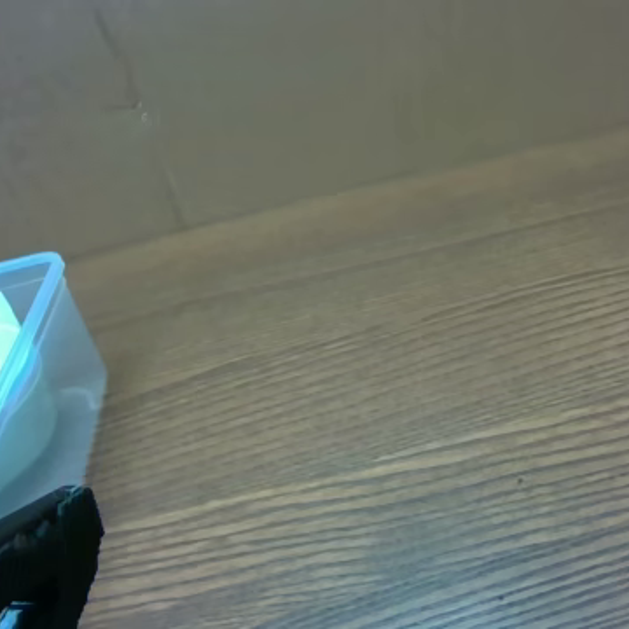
how far is the container at (42, 385) away from the gripper tips
[m] Just the number.
0.280
